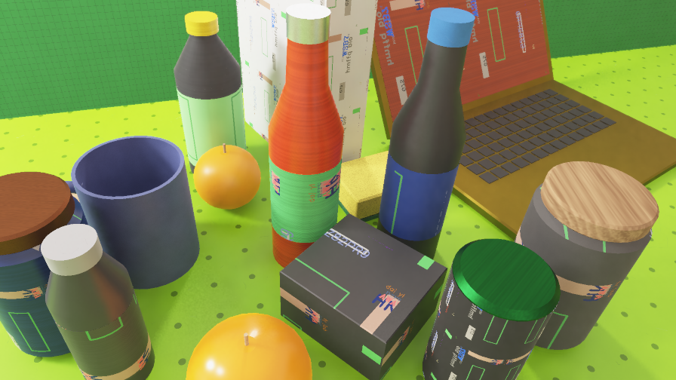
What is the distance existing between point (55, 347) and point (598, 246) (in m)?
0.39

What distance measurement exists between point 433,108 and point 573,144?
0.35 meters

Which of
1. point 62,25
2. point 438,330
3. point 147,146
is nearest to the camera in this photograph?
point 438,330

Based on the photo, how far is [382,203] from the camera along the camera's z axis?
441mm

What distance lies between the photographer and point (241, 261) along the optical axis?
45.7 centimetres

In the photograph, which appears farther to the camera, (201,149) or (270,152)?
(201,149)

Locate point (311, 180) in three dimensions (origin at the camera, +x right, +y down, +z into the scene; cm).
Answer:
(-2.1, -0.7, 38.1)

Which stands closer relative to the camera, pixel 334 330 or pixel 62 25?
pixel 334 330

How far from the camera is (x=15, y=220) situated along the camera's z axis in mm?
305

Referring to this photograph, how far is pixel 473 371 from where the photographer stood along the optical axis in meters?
0.32

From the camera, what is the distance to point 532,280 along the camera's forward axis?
29.7 cm

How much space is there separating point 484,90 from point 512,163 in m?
0.15

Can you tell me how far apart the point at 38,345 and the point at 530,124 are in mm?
600

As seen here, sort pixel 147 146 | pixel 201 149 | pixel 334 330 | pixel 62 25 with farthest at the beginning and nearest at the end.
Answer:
pixel 62 25
pixel 201 149
pixel 147 146
pixel 334 330

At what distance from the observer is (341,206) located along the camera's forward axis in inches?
20.47

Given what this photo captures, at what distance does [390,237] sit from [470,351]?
12.6 cm

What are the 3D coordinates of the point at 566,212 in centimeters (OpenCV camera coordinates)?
(15.4, 1.5, 32.7)

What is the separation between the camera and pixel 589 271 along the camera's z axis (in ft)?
1.10

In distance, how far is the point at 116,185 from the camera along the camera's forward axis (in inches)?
17.31

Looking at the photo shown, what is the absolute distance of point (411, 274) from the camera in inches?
15.03

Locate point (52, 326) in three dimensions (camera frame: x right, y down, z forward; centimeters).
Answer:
(-20.3, 9.7, 34.6)

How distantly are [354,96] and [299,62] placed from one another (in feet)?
0.54

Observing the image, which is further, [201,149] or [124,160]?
[201,149]
